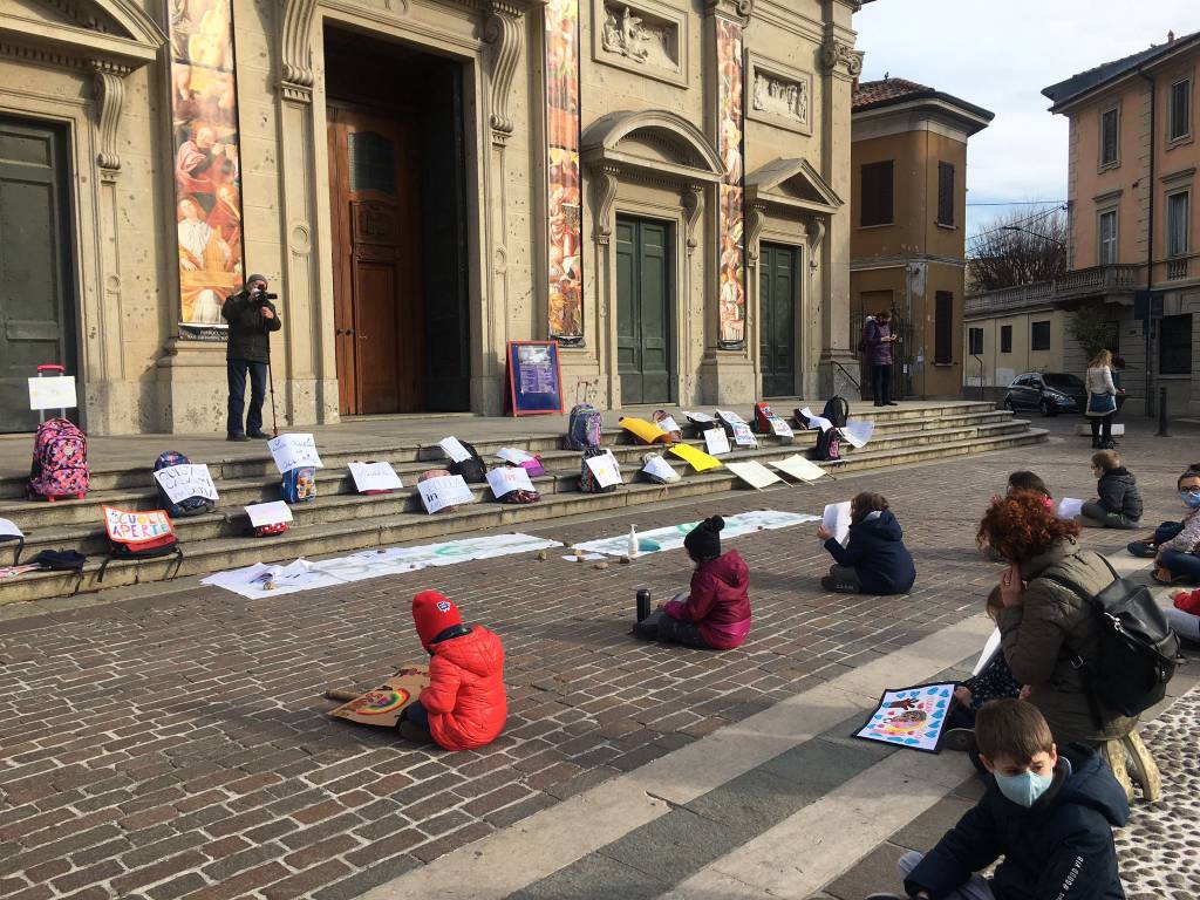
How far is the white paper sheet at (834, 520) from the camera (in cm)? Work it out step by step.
Endpoints: (841, 501), (841, 545)
Actual size ≈ 35.6 cm
Apparent size = 545 - 501 = 44 px
Focal length ≈ 940 px
Distance = focal length · actual size / apparent size = 940 · 35.6 / 44 = 760.5 cm
